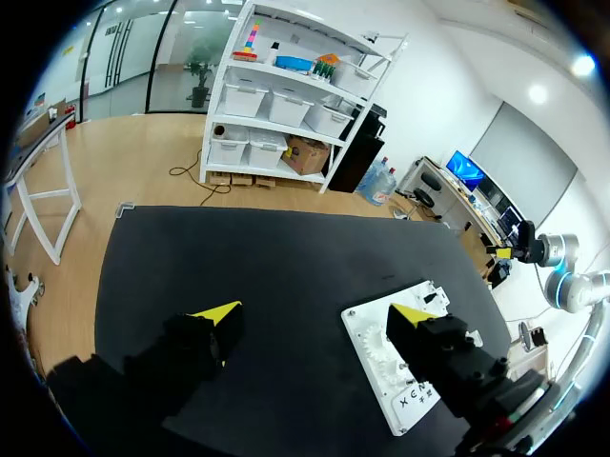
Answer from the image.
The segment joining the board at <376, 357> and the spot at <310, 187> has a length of 175 cm.
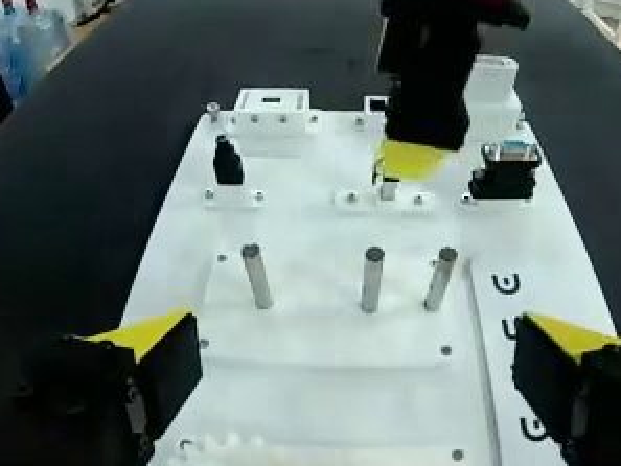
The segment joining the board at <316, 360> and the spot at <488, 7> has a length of 16 cm.
